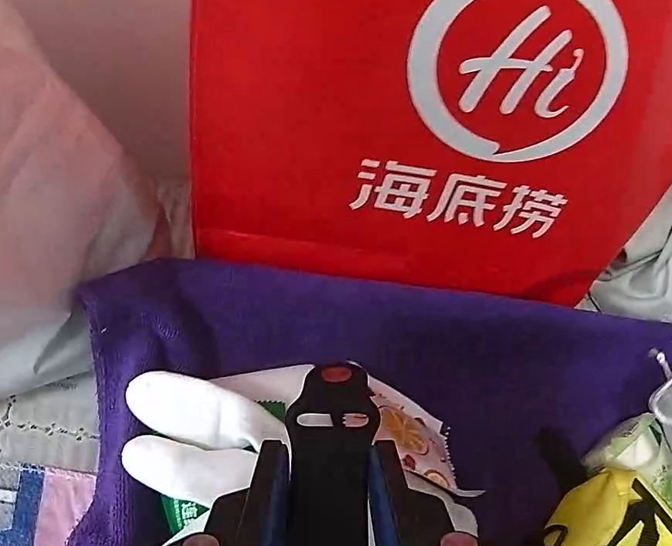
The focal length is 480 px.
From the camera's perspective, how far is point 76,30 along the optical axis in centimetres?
20.9

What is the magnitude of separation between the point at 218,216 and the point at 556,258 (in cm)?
16.6

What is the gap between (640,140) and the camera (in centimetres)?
17.0

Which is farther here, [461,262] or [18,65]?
[461,262]

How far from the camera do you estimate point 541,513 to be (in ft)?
0.643

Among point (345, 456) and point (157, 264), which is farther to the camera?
point (157, 264)

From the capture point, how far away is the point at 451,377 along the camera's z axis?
0.766 ft

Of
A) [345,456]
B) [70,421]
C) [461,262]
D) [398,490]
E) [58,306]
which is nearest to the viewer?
[398,490]

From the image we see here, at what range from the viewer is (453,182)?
18.7 centimetres

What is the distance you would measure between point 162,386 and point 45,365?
6.2 centimetres

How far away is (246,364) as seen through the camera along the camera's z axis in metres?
0.209

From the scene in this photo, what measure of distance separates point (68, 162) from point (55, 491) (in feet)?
0.437

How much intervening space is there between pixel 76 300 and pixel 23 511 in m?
0.094

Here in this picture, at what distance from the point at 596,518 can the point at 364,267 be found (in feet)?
0.523

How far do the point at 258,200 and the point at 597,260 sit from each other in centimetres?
17.8

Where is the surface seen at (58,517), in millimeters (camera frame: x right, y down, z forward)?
(-115, 97, 152)

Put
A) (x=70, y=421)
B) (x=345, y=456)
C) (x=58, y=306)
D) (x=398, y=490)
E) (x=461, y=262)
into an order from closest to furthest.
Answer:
(x=398, y=490)
(x=345, y=456)
(x=58, y=306)
(x=70, y=421)
(x=461, y=262)

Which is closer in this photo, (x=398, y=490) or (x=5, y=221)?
(x=398, y=490)

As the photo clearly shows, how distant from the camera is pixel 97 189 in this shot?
0.167m

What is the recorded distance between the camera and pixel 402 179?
0.186 metres

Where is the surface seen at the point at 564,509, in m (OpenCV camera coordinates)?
(0.109, 0.107, 0.184)

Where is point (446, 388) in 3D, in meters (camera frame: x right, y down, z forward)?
(0.056, 0.057, 0.229)

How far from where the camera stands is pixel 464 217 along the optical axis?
202 millimetres
